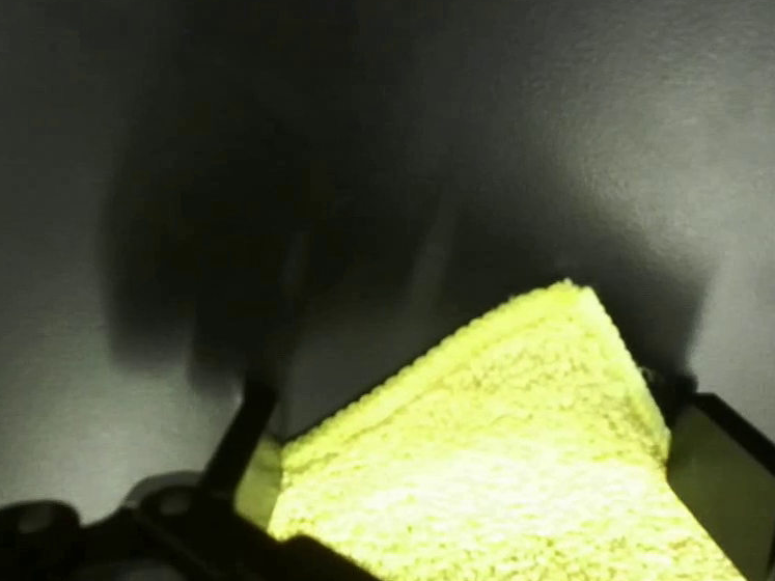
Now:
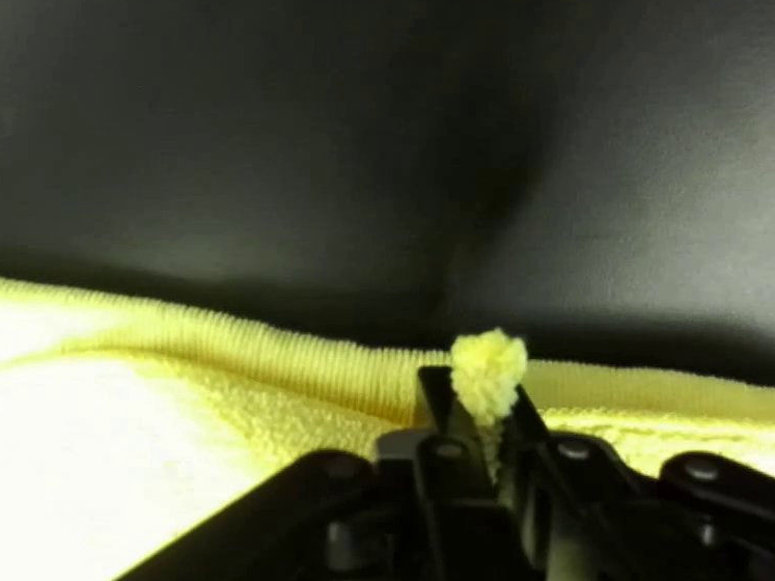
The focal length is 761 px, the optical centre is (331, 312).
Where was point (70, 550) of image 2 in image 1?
out of view
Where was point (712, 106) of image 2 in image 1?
[643, 295]
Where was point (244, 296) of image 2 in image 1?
hidden
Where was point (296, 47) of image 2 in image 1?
[165, 312]
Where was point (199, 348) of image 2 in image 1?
out of view
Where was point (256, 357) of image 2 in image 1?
out of view
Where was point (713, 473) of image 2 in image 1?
on the gripper
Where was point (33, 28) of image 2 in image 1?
out of view
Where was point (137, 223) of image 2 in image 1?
hidden
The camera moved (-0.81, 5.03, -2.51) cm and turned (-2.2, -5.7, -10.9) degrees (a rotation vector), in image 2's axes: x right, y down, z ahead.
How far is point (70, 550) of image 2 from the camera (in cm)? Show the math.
Match in image 1: out of view, so can't triangulate
Depth by eye ~ 21.5 cm
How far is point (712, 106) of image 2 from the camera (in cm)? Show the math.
Match in image 1: (643, 295)
Lens distortion: small
Without the rotation = (643, 295) rotated by (2.2, 5.7, 10.9) degrees = (735, 334)
Disparity in y = 334 - 106 = 228 px
Pixels from centre = 334 - 312 = 22 px
Depth = (focal length * move down - pixels from centre * move ahead) / disparity = (761 * 5.03 - 22 * (-2.51)) / 228 = (3827.83 - (-55.22)) / 228 = 3883.05 / 228 = 17.0 cm
